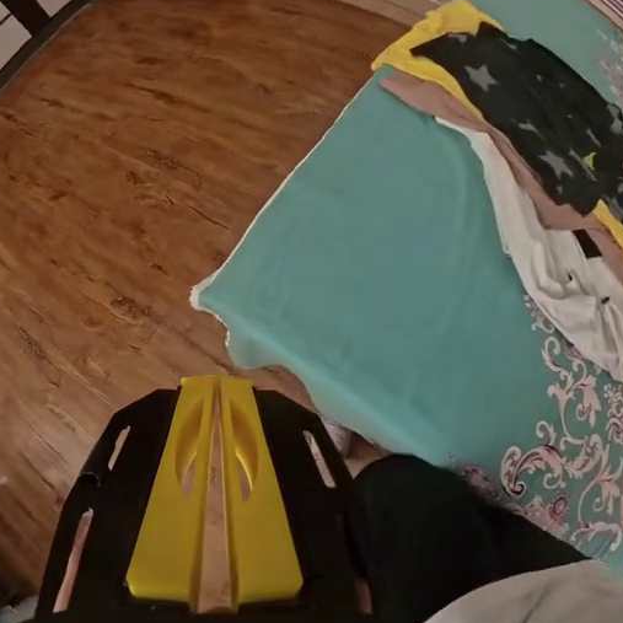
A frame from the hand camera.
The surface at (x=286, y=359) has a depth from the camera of 53.7 centimeters.
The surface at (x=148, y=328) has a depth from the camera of 110.5 centimeters.
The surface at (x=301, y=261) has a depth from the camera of 56.5 centimeters.
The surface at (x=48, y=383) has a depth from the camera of 104.5 centimeters.
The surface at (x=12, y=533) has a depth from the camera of 88.8 centimeters.
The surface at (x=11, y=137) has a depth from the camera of 128.8 centimeters.
